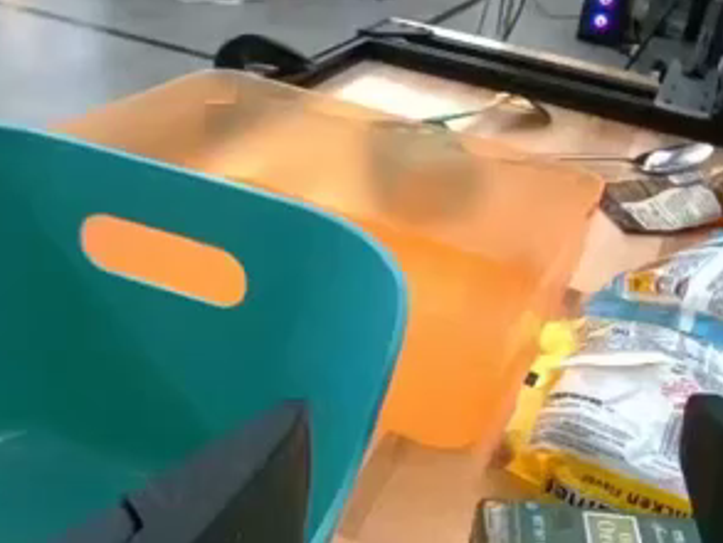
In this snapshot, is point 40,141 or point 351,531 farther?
point 351,531

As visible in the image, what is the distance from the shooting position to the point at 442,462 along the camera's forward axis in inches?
12.67

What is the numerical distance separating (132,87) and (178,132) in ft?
9.701

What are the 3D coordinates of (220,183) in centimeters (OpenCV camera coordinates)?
(-4.2, -2.6, 24.7)

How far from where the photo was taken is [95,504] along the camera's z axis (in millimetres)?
285

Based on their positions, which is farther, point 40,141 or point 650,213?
point 650,213

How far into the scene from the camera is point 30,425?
30.5cm

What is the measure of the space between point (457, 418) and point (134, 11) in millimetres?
4188

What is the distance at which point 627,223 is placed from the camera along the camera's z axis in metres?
0.534

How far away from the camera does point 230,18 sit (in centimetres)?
418.1

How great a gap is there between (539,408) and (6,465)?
0.197 metres

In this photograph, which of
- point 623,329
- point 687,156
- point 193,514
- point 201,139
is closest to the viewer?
point 193,514

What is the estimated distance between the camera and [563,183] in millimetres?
435

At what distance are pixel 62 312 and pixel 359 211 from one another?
0.804ft

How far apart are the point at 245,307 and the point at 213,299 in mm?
14

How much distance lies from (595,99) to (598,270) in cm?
30.7

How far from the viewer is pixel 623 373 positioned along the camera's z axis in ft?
1.011

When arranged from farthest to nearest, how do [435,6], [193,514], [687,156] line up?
[435,6]
[687,156]
[193,514]

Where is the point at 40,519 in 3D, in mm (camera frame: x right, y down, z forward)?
(-108, 84, 278)

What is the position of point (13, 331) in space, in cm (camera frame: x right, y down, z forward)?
(-12.0, 2.1, 28.6)

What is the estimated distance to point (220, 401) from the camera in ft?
0.921

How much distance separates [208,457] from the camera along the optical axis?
0.086 m

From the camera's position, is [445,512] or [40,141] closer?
[40,141]
